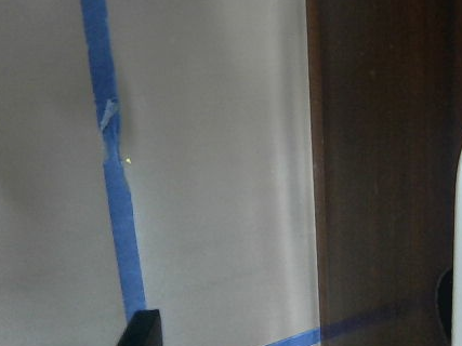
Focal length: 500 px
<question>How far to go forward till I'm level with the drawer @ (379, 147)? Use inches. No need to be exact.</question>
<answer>About 2 in.</answer>
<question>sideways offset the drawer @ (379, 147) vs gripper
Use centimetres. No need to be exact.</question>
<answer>Right by 3 cm.</answer>
